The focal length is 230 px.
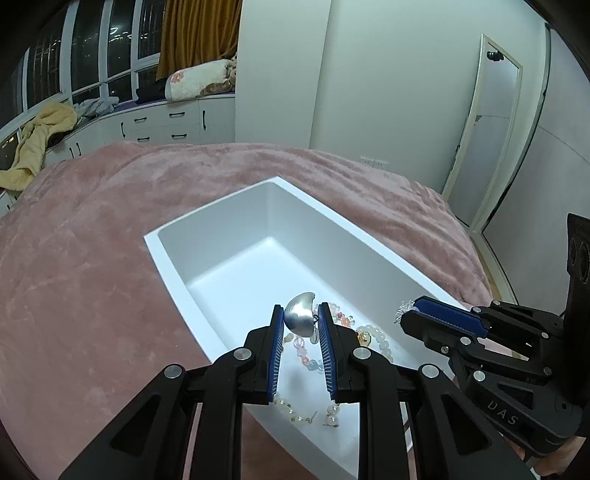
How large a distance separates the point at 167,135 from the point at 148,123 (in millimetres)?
203

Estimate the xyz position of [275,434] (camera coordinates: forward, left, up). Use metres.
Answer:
(0.100, 0.012, -0.104)

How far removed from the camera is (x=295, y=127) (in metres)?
0.960

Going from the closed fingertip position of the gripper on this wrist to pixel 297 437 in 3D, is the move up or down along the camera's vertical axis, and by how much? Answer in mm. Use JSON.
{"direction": "down", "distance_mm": 71}

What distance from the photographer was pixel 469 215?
1.303 meters

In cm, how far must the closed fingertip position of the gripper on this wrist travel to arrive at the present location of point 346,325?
14.7

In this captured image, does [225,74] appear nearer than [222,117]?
Yes

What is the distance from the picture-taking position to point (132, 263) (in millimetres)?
277

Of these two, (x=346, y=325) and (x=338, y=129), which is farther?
(x=338, y=129)

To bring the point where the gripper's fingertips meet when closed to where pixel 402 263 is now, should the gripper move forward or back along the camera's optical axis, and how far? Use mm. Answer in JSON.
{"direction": "forward", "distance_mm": 67}

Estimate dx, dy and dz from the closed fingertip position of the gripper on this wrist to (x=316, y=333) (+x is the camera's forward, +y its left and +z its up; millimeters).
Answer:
(-16, -10, -7)

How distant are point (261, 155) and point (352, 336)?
1.642ft

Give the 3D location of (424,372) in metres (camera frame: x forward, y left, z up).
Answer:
(0.065, -0.047, -0.043)

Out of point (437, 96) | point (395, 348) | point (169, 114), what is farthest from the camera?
point (169, 114)

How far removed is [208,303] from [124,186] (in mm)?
388

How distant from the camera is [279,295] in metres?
0.281

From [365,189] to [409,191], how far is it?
0.379ft

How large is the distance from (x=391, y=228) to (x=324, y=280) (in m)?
0.153

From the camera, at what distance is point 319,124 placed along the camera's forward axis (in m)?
1.034

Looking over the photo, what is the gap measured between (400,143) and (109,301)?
1356mm

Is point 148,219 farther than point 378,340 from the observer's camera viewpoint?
Yes

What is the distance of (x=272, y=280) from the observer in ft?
0.966

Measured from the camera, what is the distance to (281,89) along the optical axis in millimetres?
826

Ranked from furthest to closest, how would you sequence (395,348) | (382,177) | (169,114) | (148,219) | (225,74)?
1. (169,114)
2. (225,74)
3. (382,177)
4. (148,219)
5. (395,348)

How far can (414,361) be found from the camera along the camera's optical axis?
221 mm

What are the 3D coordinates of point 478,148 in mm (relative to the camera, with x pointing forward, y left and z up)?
(1004, -1183, 691)

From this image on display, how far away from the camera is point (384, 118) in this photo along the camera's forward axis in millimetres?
967
